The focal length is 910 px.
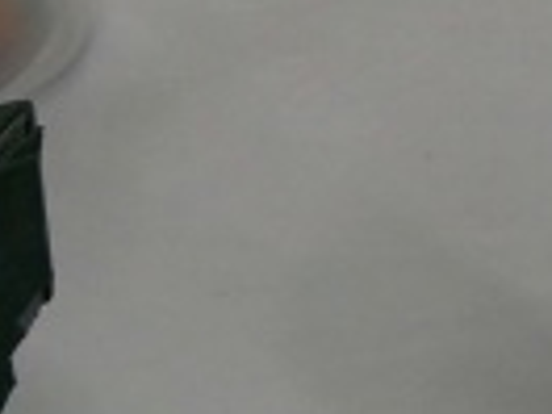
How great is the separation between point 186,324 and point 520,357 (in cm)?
4.9

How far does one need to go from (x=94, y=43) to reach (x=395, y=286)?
69 mm

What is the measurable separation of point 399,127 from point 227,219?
32mm

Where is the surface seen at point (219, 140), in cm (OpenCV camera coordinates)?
(-0.9, -1.1, 15.2)

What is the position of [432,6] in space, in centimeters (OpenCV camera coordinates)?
(2.8, -3.6, 15.9)

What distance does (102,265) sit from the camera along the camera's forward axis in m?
0.14

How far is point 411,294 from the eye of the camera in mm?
138

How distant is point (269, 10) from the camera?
162 millimetres

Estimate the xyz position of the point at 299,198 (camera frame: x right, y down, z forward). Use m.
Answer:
(0.004, -0.002, 0.146)

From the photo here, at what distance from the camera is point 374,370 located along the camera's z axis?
0.13m

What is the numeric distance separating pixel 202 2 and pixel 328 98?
3.1 cm

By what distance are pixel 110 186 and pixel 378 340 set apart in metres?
0.05

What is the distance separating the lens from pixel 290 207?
145mm

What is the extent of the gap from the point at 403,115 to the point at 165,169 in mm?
40

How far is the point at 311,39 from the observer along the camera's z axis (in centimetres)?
15.8

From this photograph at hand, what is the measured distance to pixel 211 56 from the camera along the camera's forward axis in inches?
6.26

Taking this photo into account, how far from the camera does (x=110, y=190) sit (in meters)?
0.15

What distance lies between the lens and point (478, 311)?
0.445ft
